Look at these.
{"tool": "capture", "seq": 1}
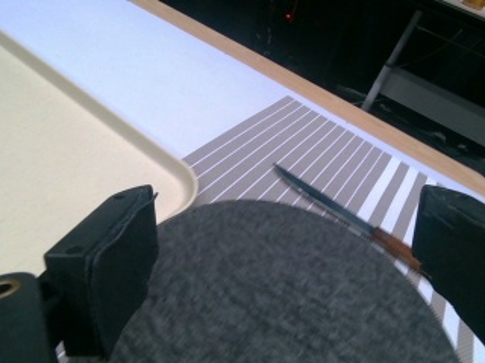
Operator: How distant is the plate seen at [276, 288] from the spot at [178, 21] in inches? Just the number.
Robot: 19.5
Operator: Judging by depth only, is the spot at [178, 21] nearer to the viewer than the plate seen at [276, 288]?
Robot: Nope
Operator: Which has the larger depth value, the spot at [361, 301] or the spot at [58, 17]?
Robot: spot at [58, 17]
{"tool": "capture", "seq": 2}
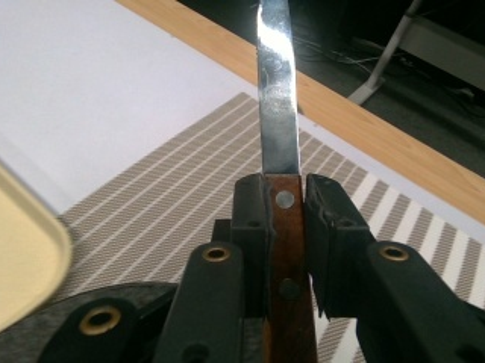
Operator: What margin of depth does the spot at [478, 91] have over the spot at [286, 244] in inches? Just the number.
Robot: 60.0
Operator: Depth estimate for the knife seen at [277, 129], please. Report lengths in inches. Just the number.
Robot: 4.1
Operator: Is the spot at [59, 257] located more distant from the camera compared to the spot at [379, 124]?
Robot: Nope
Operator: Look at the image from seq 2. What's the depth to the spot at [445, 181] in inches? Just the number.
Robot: 13.6
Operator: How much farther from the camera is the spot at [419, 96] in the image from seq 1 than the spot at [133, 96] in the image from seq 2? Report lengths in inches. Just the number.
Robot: 47.7
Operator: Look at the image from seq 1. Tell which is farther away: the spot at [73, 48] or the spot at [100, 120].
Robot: spot at [73, 48]
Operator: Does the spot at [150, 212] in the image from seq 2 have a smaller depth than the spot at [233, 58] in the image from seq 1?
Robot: Yep
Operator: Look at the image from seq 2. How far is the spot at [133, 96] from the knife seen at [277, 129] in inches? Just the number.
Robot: 9.7
